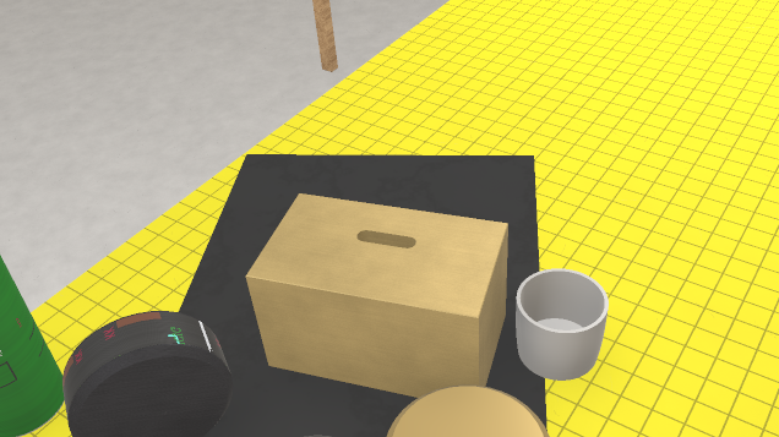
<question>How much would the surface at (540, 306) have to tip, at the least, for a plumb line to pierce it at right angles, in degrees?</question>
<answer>87</answer>
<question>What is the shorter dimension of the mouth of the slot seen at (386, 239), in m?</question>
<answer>0.01</answer>
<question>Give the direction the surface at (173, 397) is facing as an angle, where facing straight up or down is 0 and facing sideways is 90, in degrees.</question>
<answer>90</answer>
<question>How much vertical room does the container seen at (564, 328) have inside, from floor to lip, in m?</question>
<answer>0.04</answer>
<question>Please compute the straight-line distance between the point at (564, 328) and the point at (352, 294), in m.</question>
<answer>0.15</answer>
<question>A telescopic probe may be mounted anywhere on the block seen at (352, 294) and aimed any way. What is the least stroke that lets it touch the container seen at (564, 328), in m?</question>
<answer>0.01</answer>
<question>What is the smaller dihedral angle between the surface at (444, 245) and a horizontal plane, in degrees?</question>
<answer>0</answer>
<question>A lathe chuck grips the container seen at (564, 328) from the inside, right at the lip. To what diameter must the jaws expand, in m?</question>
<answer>0.05</answer>
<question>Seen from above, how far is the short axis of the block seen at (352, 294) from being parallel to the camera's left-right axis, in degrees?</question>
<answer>69</answer>
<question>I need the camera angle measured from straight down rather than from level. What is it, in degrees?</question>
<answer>51</answer>
